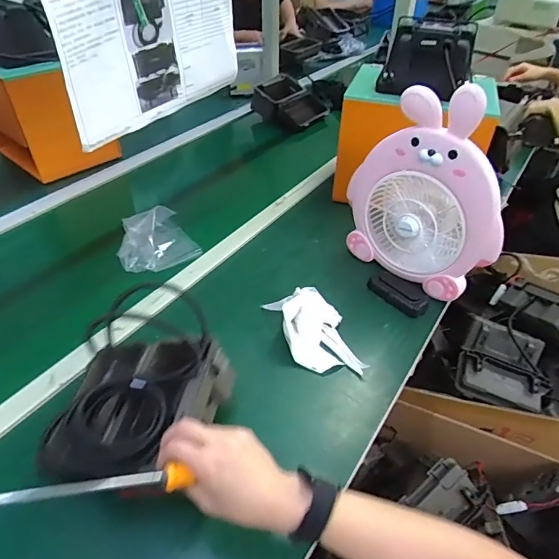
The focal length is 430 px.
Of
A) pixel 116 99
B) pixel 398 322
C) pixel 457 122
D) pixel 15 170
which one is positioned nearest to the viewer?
pixel 116 99

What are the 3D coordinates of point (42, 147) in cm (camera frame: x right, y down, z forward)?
(-53.6, -30.0, 97.4)

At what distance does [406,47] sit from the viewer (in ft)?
2.63

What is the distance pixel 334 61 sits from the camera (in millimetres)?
1890

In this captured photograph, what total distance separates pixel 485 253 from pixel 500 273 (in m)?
0.56

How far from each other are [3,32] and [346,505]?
1.15m

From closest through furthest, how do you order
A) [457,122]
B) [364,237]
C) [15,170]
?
[457,122] < [364,237] < [15,170]

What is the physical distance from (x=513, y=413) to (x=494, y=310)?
29.3cm

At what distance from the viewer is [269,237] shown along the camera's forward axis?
34.43 inches

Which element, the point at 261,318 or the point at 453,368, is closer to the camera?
the point at 261,318

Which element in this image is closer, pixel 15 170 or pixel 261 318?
pixel 261 318

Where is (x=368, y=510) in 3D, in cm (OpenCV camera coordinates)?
(8.6, 22.3, 41.6)

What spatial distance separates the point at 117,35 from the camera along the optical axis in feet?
1.73

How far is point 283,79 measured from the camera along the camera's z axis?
1377 mm

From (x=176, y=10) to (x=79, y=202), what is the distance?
62.2 cm

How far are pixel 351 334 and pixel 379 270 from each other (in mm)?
165

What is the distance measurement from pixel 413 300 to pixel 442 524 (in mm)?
390

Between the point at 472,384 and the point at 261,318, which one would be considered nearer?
the point at 261,318

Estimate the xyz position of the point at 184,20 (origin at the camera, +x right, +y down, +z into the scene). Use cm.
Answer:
(-13.0, -35.5, 59.0)

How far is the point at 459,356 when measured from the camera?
913 millimetres

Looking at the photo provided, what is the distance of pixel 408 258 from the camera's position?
0.79 meters

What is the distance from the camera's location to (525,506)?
0.77 m

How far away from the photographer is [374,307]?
739 millimetres
